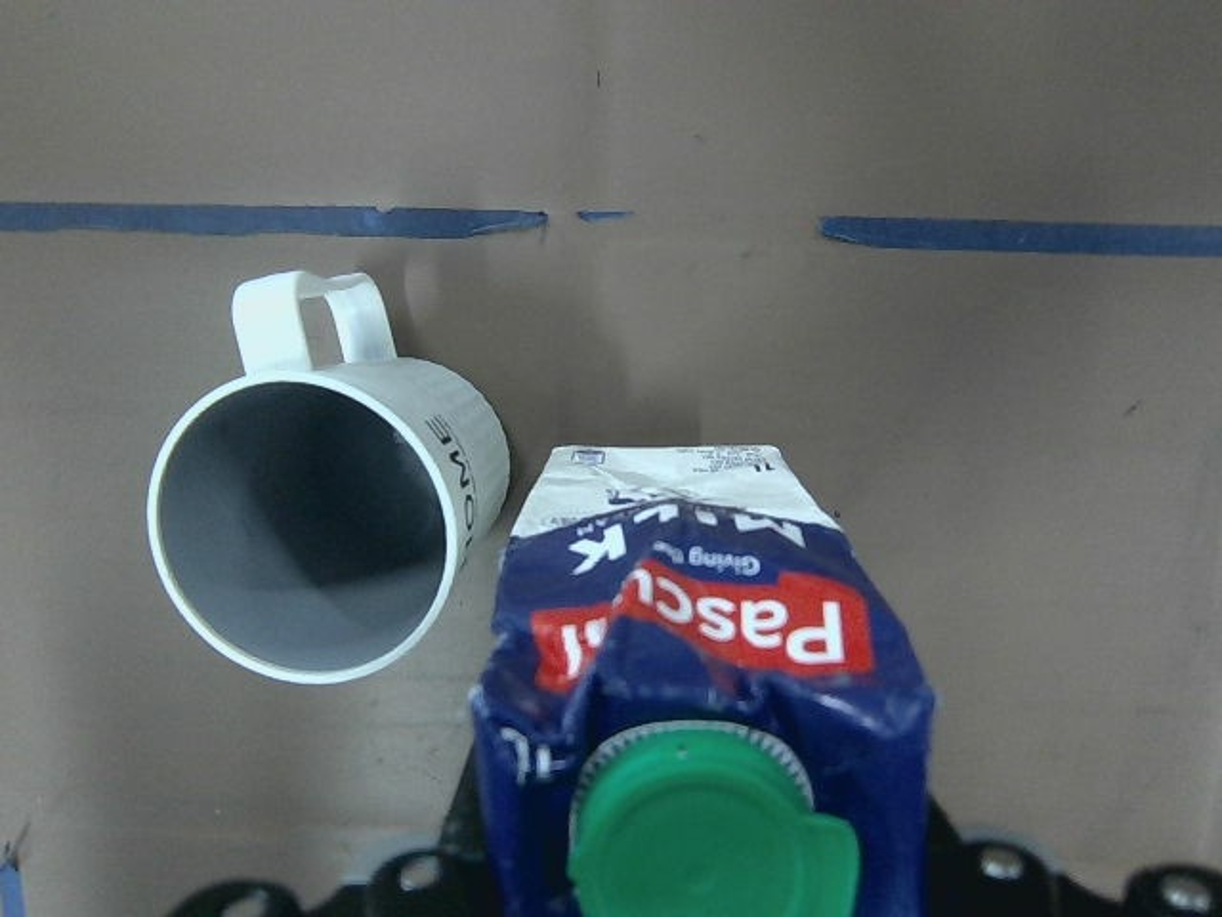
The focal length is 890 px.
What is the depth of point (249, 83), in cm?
29.4
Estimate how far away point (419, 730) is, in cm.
34.1
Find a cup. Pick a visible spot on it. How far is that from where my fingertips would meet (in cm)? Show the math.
Where the fingertips would meet: at (680, 780), depth ≈ 16.0 cm
Cup: at (325, 495), depth ≈ 30.7 cm
Forward = object depth − fingertip depth = 30.7 − 16.0 = 14.7 cm
Right of the fingertips ≈ -11.2 cm
Down from the fingertips ≈ -4.6 cm
Straight-line distance = √(forward² + right² + down²) = √(14.7² + (-11.2)² + (-4.6)²) = 19.0 cm
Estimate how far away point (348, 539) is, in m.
0.308
